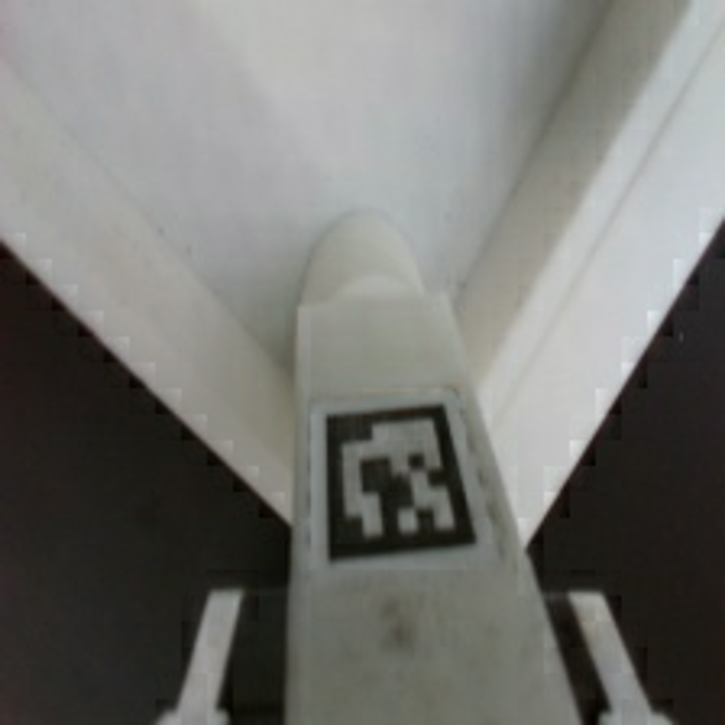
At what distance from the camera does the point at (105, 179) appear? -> 11.7 cm
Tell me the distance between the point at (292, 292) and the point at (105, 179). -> 4.5 cm
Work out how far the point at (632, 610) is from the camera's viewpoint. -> 17.7 cm
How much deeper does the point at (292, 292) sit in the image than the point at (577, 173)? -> 2.0 cm
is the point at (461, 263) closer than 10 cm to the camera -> Nope
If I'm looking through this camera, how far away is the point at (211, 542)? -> 15.1 cm
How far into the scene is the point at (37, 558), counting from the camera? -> 14.5 cm
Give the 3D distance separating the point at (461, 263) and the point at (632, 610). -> 10.1 cm
